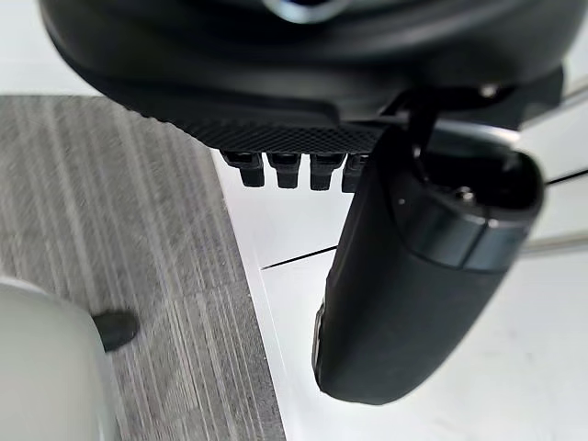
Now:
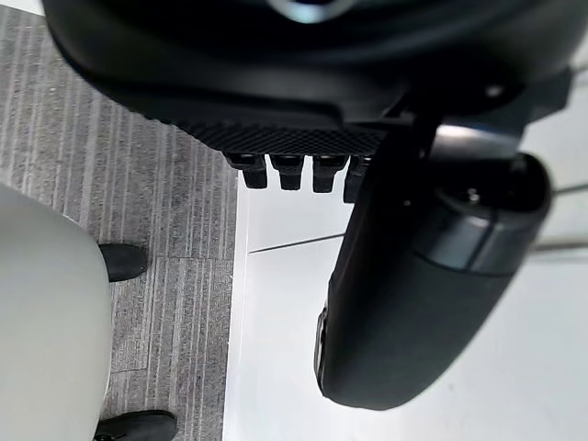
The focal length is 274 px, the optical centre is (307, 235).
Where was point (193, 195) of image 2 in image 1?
[188, 228]
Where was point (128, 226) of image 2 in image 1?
[136, 279]
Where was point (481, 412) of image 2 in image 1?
[556, 371]
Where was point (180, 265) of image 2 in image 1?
[198, 299]
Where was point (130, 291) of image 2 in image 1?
[158, 342]
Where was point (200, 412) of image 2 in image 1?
[261, 429]
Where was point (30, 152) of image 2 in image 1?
[14, 237]
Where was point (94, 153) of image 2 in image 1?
[77, 219]
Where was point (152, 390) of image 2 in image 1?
[210, 424]
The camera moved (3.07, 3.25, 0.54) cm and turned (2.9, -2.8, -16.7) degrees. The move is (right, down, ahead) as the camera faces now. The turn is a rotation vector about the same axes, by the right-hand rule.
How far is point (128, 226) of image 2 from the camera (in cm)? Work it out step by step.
Same point in image 1: (136, 279)
Lens distortion: small
With the camera's turn undone = (136, 279) rotated by (-2.9, 2.8, 16.7) degrees = (146, 244)
Shift in x = 146 − 128 = 18 px
Pixels from centre = 146 − 307 = -161 px
Depth = (focal length × move right − pixels from centre × move ahead) ÷ shift = (274 × 3.07 − (-161) × 0.54) ÷ 18 = (841.18 − (-86.94)) ÷ 18 = 928.12 ÷ 18 = 51.6 cm
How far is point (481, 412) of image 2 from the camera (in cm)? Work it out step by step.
Same point in image 1: (556, 371)
Lens distortion: small
With the camera's turn undone = (556, 371) rotated by (-2.9, 2.8, 16.7) degrees = (534, 469)
Shift in y = 469 − 412 = 57 px
Pixels from centre = 469 − 235 = 234 px
Depth = (focal length × move down − pixels from centre × move ahead) ÷ shift = (274 × 3.25 − 234 × 0.54) ÷ 57 = (890.5 − 126.36) ÷ 57 = 764.14 ÷ 57 = 13.4 cm
